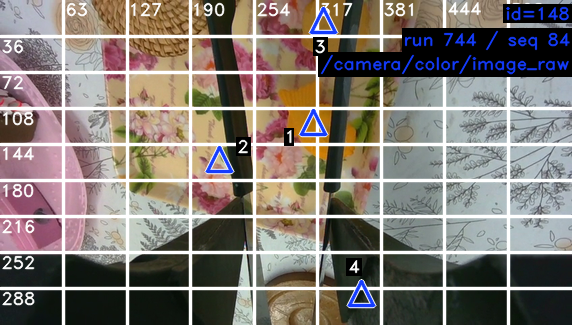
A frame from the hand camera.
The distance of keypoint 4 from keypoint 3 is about 15.5 cm.
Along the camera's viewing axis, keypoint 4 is 7.8 cm out.
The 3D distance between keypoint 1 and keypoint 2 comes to 8.9 cm.
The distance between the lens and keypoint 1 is 19.5 cm.
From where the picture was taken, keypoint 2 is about 23.9 cm away.
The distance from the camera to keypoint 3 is 17.5 cm.
